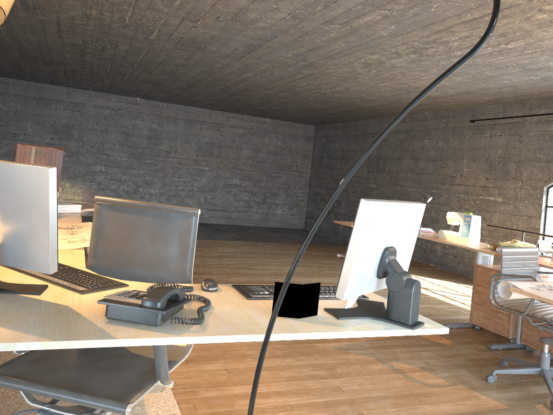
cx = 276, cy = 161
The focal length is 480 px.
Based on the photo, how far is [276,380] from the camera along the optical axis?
8.98 ft

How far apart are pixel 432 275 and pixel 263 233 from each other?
428 cm

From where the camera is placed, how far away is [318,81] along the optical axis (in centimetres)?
653

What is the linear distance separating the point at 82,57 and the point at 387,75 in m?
4.12

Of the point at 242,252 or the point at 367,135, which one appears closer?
the point at 242,252

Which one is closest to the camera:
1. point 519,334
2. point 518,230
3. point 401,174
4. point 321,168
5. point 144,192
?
point 519,334

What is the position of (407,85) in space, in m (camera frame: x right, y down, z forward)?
(1.71, -0.98, 6.21)

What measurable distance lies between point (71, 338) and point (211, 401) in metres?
1.53

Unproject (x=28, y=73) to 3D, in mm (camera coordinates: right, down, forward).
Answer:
(-4415, -1564, 8481)

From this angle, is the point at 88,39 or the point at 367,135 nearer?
the point at 88,39

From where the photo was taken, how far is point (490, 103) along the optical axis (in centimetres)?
680

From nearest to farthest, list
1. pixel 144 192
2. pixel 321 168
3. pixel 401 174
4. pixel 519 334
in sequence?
pixel 519 334 → pixel 401 174 → pixel 144 192 → pixel 321 168

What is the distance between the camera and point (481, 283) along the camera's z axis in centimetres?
417

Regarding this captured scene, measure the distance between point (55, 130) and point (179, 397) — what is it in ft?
27.9

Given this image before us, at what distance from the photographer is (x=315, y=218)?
450 inches

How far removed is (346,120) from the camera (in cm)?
1023

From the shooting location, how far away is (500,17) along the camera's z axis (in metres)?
3.55

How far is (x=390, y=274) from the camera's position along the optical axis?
1.55 metres

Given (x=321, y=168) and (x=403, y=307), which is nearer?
(x=403, y=307)

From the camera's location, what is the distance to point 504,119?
665 cm

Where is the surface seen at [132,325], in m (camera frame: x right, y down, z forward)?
(-0.38, 0.43, 1.25)

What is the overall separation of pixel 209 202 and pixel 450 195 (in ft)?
18.2

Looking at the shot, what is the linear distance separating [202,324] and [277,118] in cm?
1006
